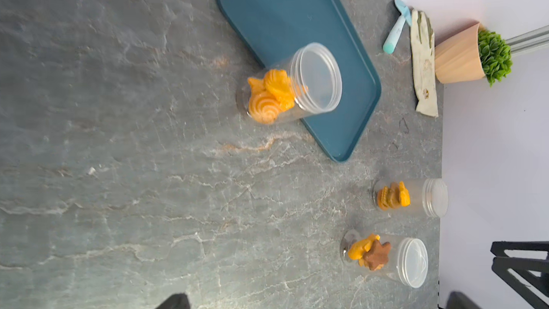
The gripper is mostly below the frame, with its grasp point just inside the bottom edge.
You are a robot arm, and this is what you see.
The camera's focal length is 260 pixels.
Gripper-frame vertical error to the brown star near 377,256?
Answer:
21.6cm down.
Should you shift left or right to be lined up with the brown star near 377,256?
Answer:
Right.
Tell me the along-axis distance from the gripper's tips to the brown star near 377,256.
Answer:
23.5cm.
